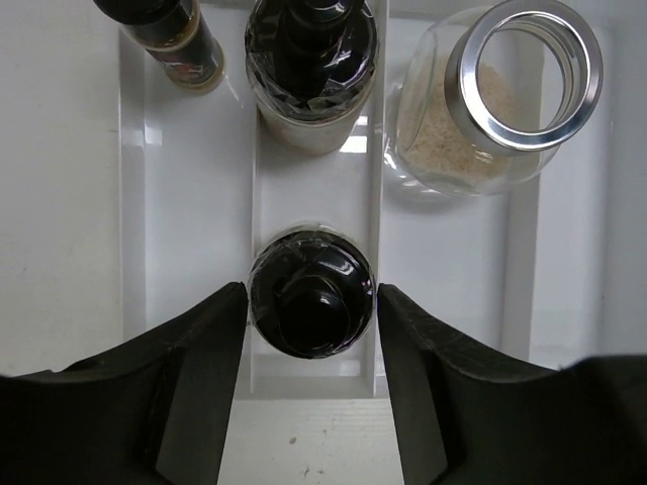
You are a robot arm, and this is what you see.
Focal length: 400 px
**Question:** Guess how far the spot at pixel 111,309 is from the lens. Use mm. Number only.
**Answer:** 276

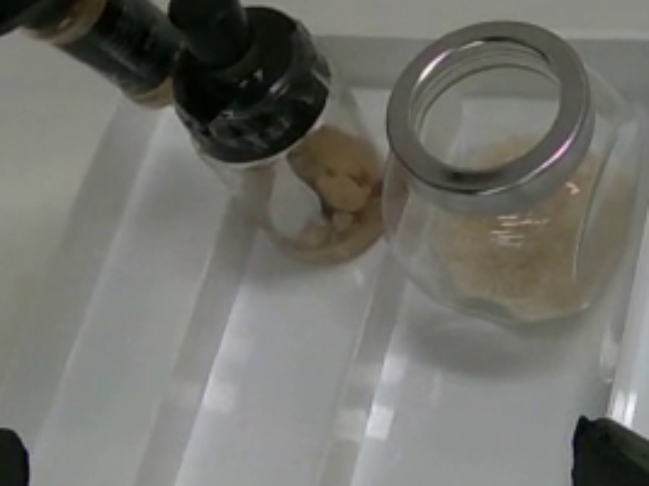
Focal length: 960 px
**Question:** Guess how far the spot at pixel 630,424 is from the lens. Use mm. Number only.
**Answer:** 363

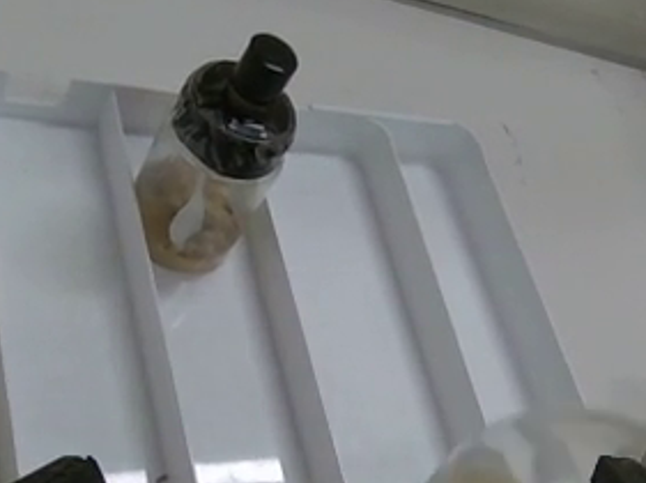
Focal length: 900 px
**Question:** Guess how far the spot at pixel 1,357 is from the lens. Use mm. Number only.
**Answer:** 421

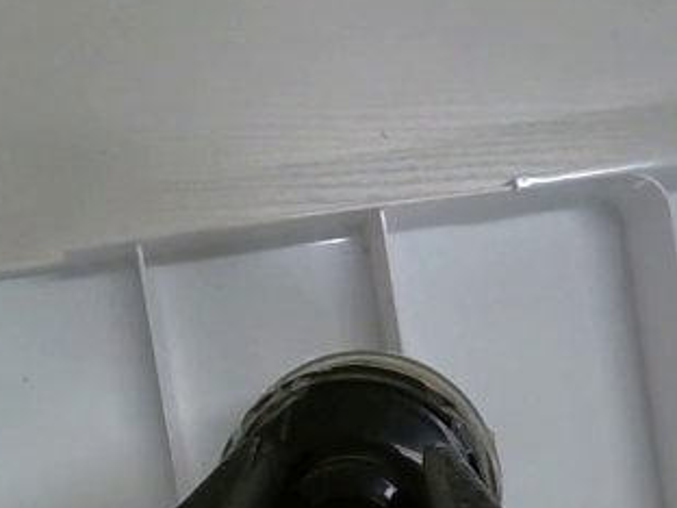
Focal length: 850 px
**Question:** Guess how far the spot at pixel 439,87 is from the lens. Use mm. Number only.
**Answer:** 331

